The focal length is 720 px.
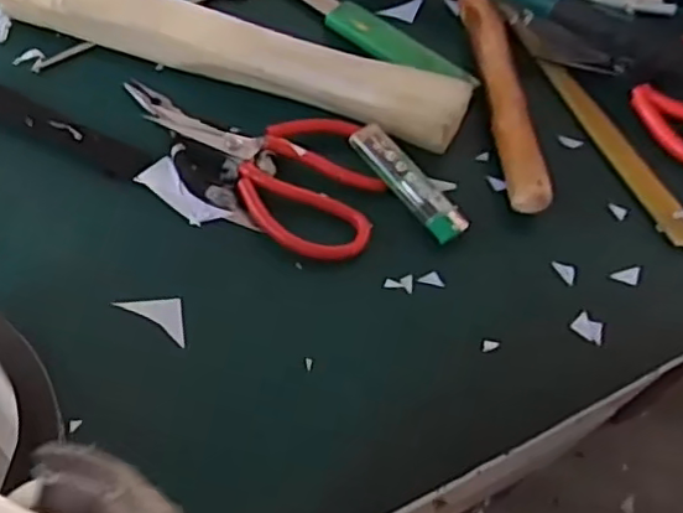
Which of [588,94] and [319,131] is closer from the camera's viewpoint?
[319,131]

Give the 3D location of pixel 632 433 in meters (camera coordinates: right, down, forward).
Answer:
(0.409, 0.265, 1.224)

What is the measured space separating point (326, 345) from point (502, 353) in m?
0.093

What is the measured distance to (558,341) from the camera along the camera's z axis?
1.406 feet

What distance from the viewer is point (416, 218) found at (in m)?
0.454

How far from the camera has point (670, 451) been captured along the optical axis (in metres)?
1.204

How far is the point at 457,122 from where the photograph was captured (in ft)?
1.585

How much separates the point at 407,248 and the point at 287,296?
0.245 feet

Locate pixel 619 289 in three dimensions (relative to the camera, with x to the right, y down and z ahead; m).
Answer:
(0.145, 0.019, 0.458)

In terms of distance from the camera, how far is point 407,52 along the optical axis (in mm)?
519

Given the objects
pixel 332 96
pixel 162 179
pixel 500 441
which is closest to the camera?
pixel 500 441

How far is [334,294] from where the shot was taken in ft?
1.447

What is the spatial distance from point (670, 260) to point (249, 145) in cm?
24.5

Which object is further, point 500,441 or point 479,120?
point 479,120

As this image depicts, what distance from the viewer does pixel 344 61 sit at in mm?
491

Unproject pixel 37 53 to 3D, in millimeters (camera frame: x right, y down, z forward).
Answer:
(-219, -149, 496)

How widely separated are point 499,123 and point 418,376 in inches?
6.63

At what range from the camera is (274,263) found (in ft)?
1.458

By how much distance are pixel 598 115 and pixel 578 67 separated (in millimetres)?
37

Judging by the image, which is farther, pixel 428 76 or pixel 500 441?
pixel 428 76

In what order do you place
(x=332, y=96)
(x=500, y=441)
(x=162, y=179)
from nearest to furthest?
(x=500, y=441) → (x=162, y=179) → (x=332, y=96)

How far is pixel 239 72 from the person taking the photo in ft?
1.637
